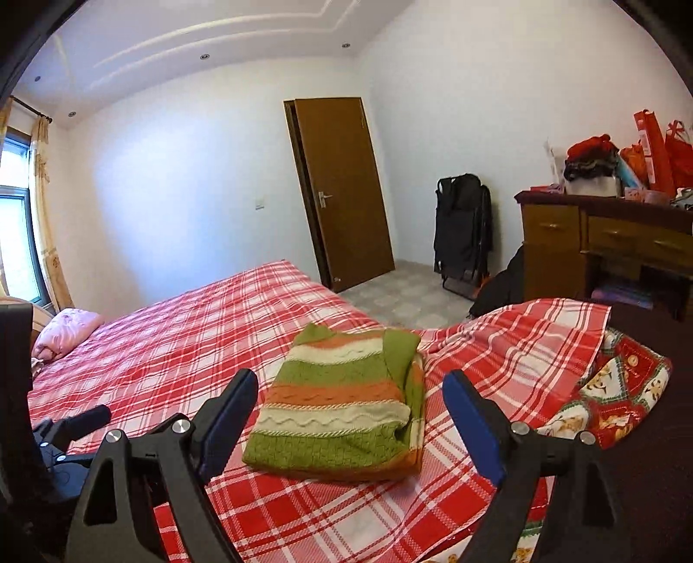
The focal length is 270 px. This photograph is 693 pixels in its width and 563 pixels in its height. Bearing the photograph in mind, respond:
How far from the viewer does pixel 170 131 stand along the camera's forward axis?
1706mm

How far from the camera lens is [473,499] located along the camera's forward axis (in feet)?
0.539

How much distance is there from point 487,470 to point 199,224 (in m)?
2.576

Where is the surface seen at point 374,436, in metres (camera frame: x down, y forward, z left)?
(0.140, 0.244, -0.025)

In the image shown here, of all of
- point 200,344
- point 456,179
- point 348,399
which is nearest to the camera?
point 348,399

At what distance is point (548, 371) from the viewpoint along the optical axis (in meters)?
0.273

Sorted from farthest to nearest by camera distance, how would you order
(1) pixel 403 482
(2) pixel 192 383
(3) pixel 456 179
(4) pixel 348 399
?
(3) pixel 456 179 > (2) pixel 192 383 > (4) pixel 348 399 > (1) pixel 403 482

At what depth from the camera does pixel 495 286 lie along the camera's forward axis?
4.782ft

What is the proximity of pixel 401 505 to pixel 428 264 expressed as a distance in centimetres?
251.7

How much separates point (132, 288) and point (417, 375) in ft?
8.624

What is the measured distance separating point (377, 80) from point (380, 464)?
10.027ft

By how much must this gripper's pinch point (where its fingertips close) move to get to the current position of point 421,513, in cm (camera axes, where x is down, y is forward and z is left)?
(15.8, 4.6, -6.4)

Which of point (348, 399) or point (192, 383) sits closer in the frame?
point (348, 399)

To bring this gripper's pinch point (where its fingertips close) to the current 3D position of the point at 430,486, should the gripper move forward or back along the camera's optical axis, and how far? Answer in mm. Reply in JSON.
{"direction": "forward", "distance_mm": 64}

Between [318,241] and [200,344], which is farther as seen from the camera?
[318,241]

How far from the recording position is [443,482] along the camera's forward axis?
19.3 cm

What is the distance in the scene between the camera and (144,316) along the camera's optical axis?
3.605ft

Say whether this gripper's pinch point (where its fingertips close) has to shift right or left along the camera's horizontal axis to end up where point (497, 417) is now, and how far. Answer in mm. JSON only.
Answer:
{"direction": "right", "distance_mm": 52}

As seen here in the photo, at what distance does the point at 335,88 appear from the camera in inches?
89.30

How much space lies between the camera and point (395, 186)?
8.407 feet

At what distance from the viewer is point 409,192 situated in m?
2.392

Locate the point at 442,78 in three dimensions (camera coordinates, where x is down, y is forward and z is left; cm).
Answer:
(-169.7, 143.7, -71.6)

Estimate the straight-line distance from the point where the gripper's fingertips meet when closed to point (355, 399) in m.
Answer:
0.188

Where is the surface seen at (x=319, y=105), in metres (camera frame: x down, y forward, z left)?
(-1.945, 2.163, 0.302)

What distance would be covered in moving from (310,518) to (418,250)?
2.620m

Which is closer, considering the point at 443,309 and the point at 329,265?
the point at 443,309

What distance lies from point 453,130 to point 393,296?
4.873ft
